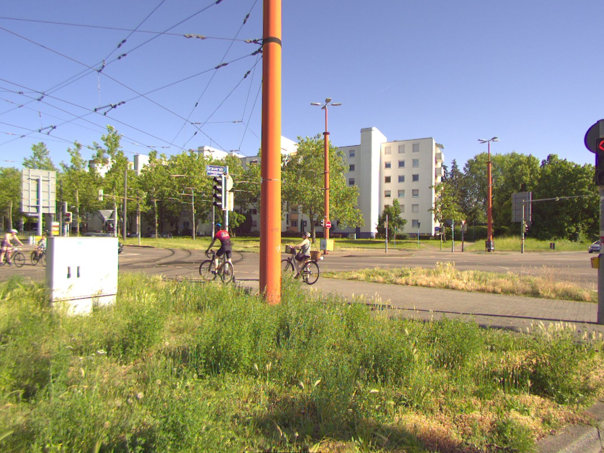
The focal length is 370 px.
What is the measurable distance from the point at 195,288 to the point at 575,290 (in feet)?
30.3

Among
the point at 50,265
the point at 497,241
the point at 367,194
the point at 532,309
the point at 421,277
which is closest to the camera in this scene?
the point at 50,265

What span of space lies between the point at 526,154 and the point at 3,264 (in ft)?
282

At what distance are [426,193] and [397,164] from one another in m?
7.73

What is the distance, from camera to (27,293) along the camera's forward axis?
6687 mm

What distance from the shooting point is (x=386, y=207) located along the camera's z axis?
200 feet

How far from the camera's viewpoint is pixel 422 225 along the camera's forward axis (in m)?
70.5

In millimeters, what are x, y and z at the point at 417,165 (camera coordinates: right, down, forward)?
(21809, -11080, 71214)

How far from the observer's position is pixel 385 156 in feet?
243

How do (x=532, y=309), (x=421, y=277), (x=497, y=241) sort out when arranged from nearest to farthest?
(x=532, y=309) < (x=421, y=277) < (x=497, y=241)

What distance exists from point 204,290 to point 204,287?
93 mm

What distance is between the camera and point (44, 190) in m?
29.3

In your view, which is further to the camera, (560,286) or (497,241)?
(497,241)

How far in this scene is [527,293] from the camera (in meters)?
9.82

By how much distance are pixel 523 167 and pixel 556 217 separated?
21.0m

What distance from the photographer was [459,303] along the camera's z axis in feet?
26.8

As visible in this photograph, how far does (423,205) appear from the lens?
232ft

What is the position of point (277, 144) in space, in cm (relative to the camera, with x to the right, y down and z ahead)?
(-52, -163, 772)

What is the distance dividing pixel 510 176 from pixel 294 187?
51.8 meters

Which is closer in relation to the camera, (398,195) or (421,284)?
(421,284)

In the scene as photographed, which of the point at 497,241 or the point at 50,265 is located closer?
the point at 50,265

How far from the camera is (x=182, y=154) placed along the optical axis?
62225mm

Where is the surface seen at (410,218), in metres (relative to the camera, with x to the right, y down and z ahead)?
(20.73, -1.41, 71.86)
